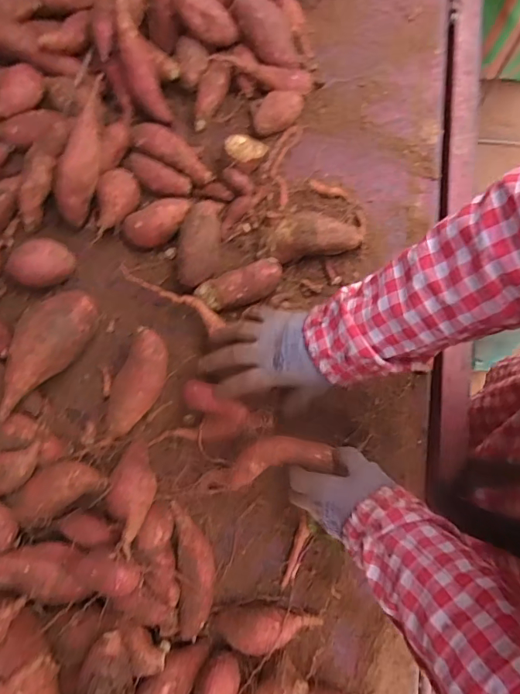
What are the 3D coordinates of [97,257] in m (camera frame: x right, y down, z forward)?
(-0.220, -0.122, 0.609)

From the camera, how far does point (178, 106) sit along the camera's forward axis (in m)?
0.654

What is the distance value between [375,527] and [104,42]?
65.5 cm

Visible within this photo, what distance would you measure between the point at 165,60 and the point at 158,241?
10.30 inches

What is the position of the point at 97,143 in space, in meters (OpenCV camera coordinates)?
(-0.205, -0.257, 0.566)

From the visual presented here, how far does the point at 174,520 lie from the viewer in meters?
0.528

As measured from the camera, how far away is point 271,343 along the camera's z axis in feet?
1.584

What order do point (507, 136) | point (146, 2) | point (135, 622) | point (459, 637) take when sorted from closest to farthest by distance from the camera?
point (459, 637) < point (135, 622) < point (146, 2) < point (507, 136)

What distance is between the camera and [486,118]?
1.405 metres

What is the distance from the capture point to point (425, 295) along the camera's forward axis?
14.59 inches

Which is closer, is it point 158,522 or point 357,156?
point 158,522

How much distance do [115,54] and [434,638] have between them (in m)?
0.718

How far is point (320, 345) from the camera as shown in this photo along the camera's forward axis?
0.449 meters

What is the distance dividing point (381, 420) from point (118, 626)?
374mm

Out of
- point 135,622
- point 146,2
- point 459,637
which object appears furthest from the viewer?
point 146,2

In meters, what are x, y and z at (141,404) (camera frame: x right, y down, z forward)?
(-0.142, 0.069, 0.537)

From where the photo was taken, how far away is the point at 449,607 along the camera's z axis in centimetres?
32.5

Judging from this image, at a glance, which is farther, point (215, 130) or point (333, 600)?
point (215, 130)

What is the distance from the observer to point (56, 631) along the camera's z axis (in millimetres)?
481

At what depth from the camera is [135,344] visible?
20.97 inches

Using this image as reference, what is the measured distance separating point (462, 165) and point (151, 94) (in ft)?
1.469

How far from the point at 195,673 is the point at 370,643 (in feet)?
0.657
